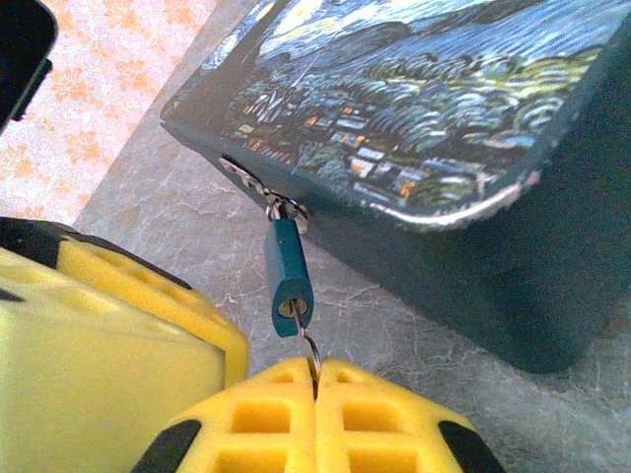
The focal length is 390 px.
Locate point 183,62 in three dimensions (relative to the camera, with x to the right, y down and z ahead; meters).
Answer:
(-0.205, -0.258, 0.578)

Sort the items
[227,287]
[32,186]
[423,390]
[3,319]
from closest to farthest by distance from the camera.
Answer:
[3,319]
[423,390]
[227,287]
[32,186]

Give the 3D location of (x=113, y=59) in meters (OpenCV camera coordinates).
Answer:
(-0.330, -0.278, 0.612)

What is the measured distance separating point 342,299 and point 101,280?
9.9cm

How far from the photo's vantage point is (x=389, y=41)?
9.8cm

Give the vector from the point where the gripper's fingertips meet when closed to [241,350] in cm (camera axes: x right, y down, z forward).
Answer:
(-2.1, -0.5, 0.7)

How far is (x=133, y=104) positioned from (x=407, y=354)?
2.167 ft

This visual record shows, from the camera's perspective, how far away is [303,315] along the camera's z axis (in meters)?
0.100

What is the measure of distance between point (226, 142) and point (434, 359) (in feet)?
0.332

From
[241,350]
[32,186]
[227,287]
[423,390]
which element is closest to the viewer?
[241,350]

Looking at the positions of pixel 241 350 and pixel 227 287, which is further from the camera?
pixel 227 287

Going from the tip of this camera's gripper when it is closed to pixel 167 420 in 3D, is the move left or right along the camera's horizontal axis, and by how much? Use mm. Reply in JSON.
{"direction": "left", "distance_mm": 27}

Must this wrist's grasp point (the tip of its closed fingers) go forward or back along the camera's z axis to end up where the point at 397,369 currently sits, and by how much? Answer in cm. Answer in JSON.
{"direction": "forward", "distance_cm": 4.8}

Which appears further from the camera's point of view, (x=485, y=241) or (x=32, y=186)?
(x=32, y=186)

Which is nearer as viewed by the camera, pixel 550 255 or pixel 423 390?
pixel 550 255

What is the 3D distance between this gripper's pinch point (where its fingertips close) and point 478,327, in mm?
44

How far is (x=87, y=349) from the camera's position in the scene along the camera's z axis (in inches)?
2.35

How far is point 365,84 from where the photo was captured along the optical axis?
92 mm

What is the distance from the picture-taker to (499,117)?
0.065m

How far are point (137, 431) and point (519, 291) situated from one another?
0.238 ft

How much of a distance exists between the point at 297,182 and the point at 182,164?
32.3 centimetres

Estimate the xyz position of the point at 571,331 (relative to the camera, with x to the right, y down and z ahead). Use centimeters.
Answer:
(6.2, 2.4, 9.4)

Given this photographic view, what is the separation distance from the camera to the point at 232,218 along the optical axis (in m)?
0.269

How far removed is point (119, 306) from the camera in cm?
7.5

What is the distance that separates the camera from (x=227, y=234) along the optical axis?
26.4 centimetres

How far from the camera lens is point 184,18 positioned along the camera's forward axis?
0.666 metres

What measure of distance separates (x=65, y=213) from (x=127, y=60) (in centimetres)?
26.7
